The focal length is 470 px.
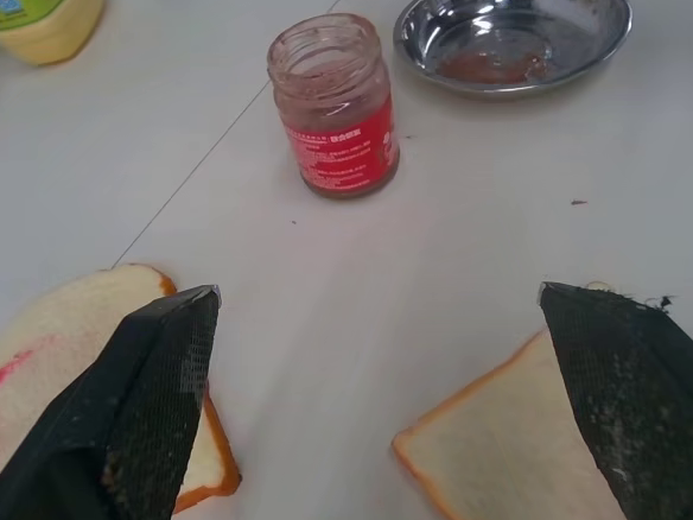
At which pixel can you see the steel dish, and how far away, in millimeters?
(513, 30), 317 millimeters

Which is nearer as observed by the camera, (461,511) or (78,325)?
(461,511)

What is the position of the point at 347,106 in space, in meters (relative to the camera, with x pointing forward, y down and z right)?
(0.211, -0.069, 0.000)

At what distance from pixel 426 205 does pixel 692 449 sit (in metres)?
0.197

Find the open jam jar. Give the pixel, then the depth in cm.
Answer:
[334,106], 20.9 cm

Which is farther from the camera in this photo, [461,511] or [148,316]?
[461,511]

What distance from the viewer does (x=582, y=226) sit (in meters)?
0.224

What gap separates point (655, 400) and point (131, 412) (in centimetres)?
7.2

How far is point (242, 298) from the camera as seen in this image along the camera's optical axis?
0.238m

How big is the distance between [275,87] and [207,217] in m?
0.098

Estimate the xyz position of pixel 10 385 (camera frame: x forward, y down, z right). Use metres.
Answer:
(0.219, 0.060, -0.161)

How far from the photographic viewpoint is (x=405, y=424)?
0.187 meters

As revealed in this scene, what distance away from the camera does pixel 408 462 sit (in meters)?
0.172

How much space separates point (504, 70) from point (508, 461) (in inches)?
9.31

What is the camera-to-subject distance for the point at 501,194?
9.61 inches

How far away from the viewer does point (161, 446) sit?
0.070m

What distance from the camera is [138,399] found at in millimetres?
64

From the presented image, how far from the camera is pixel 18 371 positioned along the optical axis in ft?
0.731
